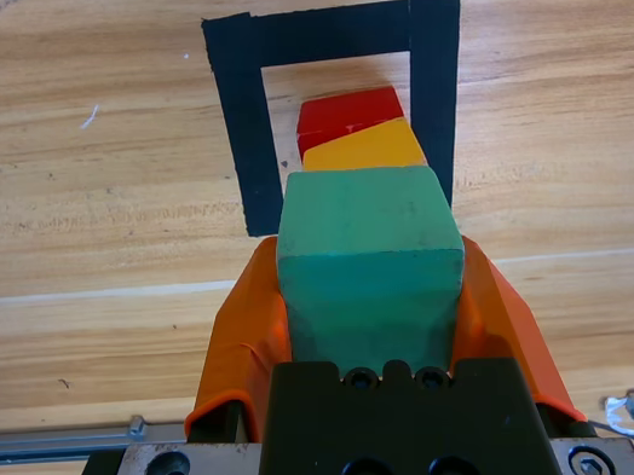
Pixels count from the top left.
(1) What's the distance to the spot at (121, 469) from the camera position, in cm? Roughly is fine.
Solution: Approximately 8 cm.
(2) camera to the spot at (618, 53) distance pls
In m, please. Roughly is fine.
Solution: Approximately 0.19 m.
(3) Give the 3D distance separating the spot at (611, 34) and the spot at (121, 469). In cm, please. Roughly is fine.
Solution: Approximately 22 cm.
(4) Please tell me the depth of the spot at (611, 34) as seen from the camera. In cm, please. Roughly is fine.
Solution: Approximately 19 cm.
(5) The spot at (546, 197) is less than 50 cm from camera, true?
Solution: Yes.
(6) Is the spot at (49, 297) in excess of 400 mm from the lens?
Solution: No.
